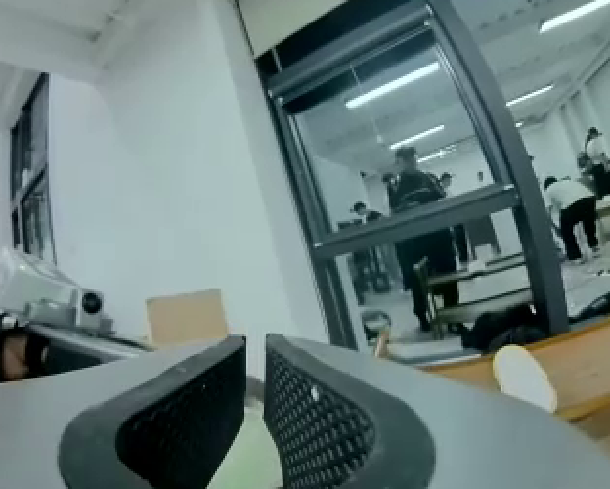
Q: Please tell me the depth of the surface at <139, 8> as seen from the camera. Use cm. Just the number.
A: 122
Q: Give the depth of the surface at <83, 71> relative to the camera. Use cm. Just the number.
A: 142
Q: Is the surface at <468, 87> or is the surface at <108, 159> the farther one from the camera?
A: surface at <108, 159>
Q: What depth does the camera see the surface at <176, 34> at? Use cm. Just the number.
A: 122
